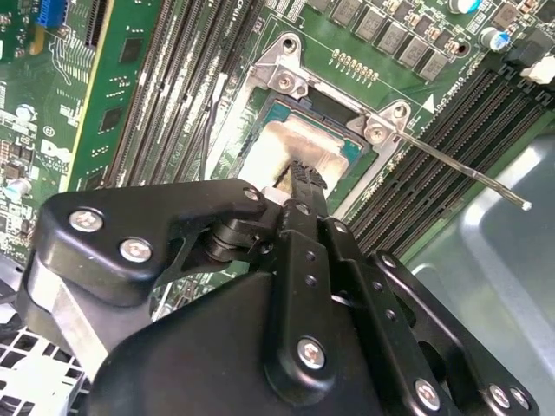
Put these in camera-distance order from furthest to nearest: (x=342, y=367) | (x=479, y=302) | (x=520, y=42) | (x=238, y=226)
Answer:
1. (x=479, y=302)
2. (x=520, y=42)
3. (x=238, y=226)
4. (x=342, y=367)

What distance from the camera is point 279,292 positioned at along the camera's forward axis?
0.076 meters

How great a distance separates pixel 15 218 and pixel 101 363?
183 millimetres

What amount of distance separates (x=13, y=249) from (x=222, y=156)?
14.8 centimetres

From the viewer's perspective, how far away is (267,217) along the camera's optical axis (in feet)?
0.375

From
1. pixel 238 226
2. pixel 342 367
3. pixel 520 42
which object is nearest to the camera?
pixel 342 367

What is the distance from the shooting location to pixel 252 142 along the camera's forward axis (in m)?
0.156

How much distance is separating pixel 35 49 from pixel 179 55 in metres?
0.056

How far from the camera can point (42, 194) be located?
18.3cm

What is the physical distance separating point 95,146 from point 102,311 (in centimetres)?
9.8

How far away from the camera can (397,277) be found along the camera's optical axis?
0.111 metres

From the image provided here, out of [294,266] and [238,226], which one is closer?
[294,266]

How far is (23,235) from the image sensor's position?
200mm

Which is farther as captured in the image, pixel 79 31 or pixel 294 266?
pixel 79 31

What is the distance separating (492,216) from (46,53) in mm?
214

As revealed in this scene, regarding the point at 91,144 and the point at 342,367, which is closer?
the point at 342,367

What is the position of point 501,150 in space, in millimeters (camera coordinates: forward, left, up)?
(157, -104, 26)

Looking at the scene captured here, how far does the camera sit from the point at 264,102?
14.9 cm

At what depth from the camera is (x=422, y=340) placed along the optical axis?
101 millimetres

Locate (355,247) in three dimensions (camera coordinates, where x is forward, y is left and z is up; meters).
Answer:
(0.120, -0.028, -0.014)

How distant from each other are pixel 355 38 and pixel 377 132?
0.039 m

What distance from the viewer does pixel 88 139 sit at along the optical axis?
5.23 inches

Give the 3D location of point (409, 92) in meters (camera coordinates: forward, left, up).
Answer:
(0.146, -0.057, 0.049)
